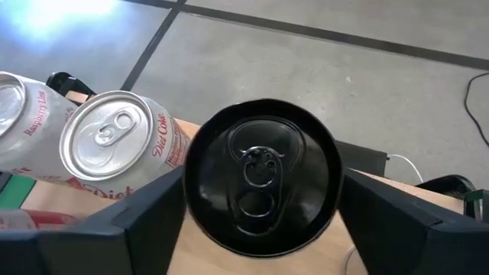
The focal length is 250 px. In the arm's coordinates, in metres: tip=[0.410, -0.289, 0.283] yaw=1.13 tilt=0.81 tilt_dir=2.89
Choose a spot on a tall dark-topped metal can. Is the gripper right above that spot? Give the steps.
Tall dark-topped metal can: pixel (260, 176)
Where the gripper would land: (265, 178)
Offset right in the picture ~ 0.000 m
Offset up in the picture ~ -0.005 m
Picture right, in the arm's axes = (cos(yaw), sin(yaw)) = (cos(1.13), sin(1.13)) = (0.427, 0.904)
Picture up, in the arm's axes = (-sin(yaw), cos(yaw)) = (-0.904, 0.427)
Move = offset right * picture right + offset up * picture up = 0.000 * (0.427, 0.904) + (-0.005) * (-0.904, 0.427) = (0.005, -0.002) m
Goal = tip + move = (0.410, -0.289) + (0.005, -0.002) = (0.415, -0.291) m
Distance to move = sqrt(0.005**2 + (-0.002)**2) = 0.005 m
Lined up (within 0.02 m)? 0.005 < 0.02, so yes
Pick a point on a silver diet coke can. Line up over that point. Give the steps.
Silver diet coke can: pixel (115, 141)
Where the gripper would land: (265, 178)
Offset right in the picture ~ -0.080 m
Offset up in the picture ~ 0.024 m
Picture right, in the arm's axes = (cos(yaw), sin(yaw)) = (cos(1.13), sin(1.13)) = (0.427, 0.904)
Picture up, in the arm's axes = (-sin(yaw), cos(yaw)) = (-0.904, 0.427)
Move = offset right * picture right + offset up * picture up = -0.080 * (0.427, 0.904) + 0.024 * (-0.904, 0.427) = (-0.056, -0.062) m
Goal = tip + move = (0.410, -0.289) + (-0.056, -0.062) = (0.354, -0.351) m
Distance to move = sqrt((-0.056)**2 + (-0.062)**2) = 0.084 m
Lined up to begin with (within 0.02 m)? 0.084 >= 0.02, so no
